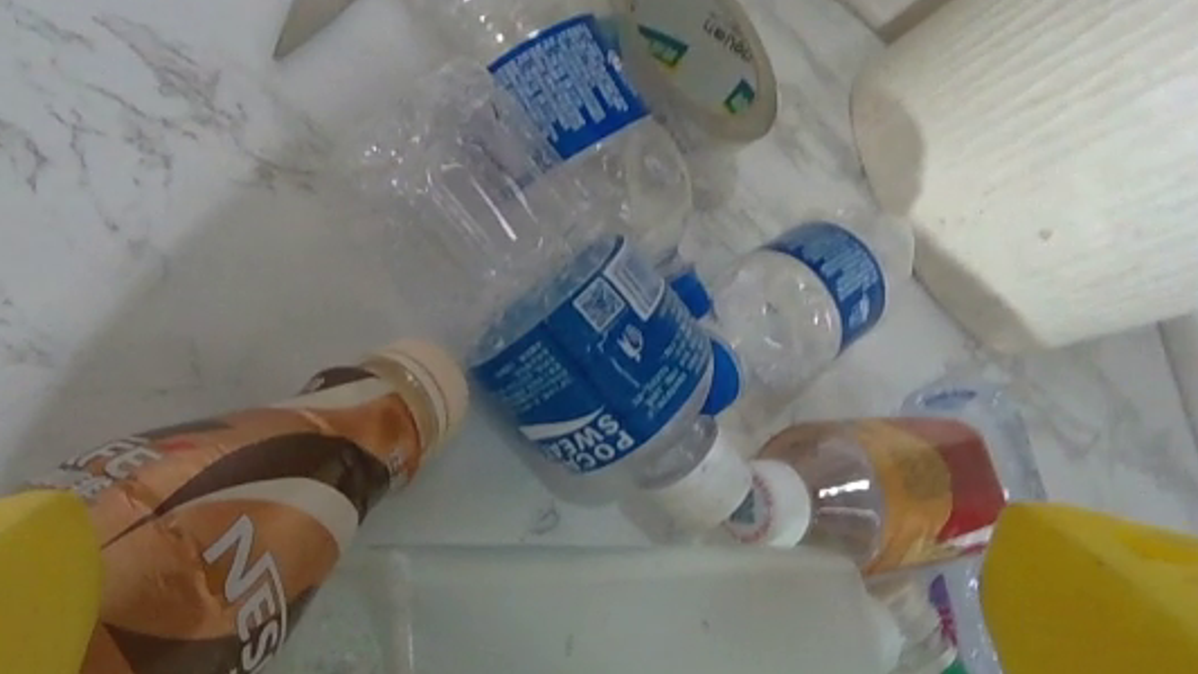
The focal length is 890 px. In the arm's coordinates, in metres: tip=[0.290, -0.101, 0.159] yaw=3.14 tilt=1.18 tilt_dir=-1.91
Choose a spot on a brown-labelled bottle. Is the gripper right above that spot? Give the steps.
Brown-labelled bottle: pixel (219, 566)
Where the gripper would land: (222, 638)
Error right in the picture ~ -0.003 m
Error up in the picture ~ 0.012 m
Picture right, in the arm's axes = (cos(yaw), sin(yaw)) = (cos(3.14), sin(3.14)) = (-1.000, 0.002)
Picture up, in the arm's axes = (-sin(yaw), cos(yaw)) = (-0.002, -1.000)
Move = error right * picture right + error up * picture up = -0.003 * (-1.000, 0.002) + 0.012 * (-0.002, -1.000) = (0.003, -0.012) m
Target = tip + move = (0.290, -0.101) + (0.003, -0.012) = (0.293, -0.113) m
Distance to move = sqrt(0.003**2 + (-0.012)**2) = 0.012 m
Lined up (within 0.02 m)? 0.012 < 0.02, so yes
